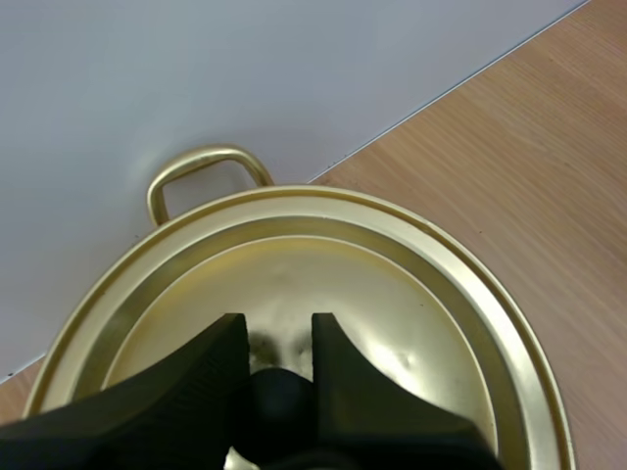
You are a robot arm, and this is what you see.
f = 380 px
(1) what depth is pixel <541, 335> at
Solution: Approximately 21.4 centimeters.
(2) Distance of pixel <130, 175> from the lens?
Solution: Approximately 15.4 centimeters.
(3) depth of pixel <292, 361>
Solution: Approximately 13.8 centimeters.
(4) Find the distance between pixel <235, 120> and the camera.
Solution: Approximately 16.9 centimeters.
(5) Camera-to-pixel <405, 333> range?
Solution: Approximately 14.1 centimeters.
